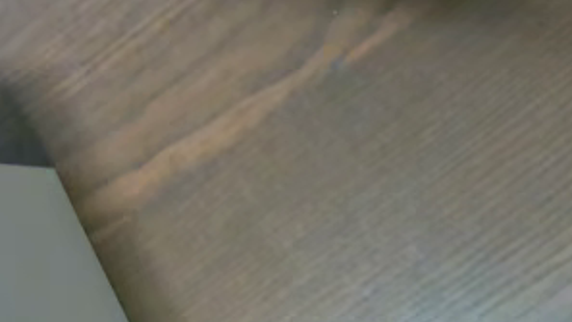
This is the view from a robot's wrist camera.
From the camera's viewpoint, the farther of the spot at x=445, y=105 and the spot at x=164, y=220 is the spot at x=164, y=220.
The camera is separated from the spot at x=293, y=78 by 33 centimetres.
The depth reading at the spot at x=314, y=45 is 33 centimetres.
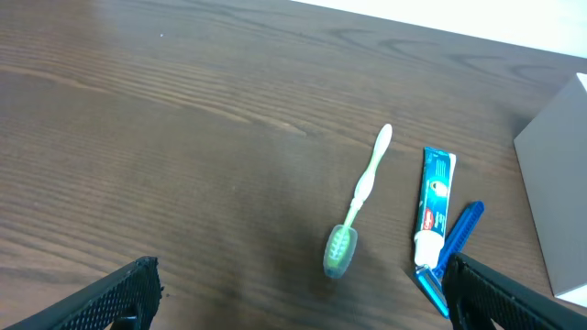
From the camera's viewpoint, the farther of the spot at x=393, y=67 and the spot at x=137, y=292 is the spot at x=393, y=67.
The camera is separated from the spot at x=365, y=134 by 33 centimetres.
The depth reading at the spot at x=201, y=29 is 44 centimetres.
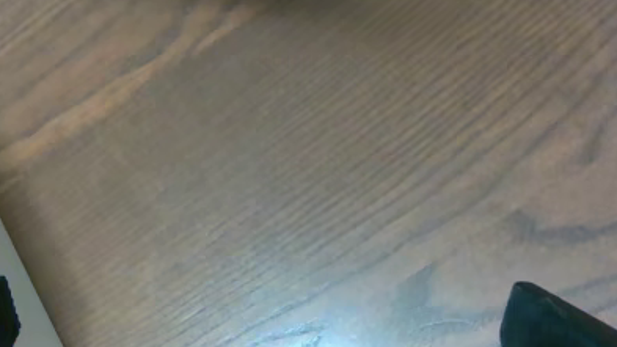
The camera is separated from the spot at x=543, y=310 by 9 centimetres.
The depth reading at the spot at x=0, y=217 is 32 centimetres.
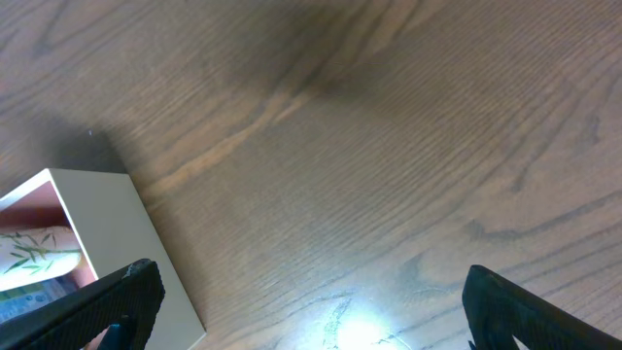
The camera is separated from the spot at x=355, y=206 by 30 centimetres.
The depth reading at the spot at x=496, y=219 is 28 centimetres.
